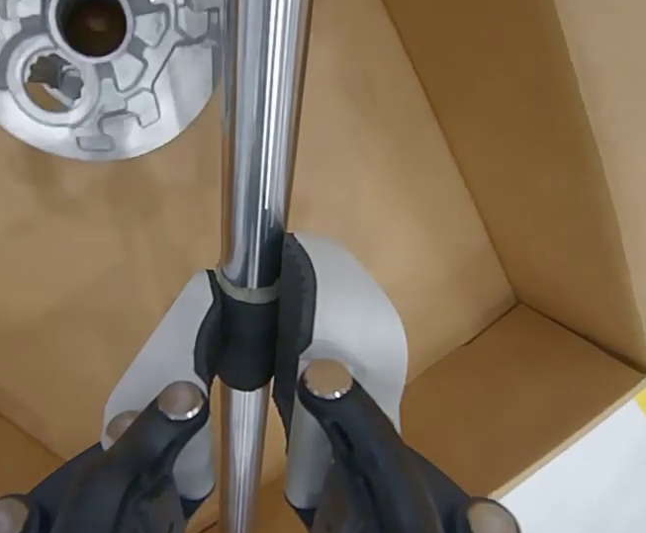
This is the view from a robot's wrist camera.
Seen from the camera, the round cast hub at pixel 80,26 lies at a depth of 8.8 cm.
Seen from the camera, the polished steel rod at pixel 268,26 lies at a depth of 8.1 cm.
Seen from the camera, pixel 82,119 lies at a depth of 9.4 cm.
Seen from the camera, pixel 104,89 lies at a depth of 9.3 cm.
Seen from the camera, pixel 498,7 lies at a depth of 11.9 cm.
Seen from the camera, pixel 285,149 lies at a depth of 9.6 cm.
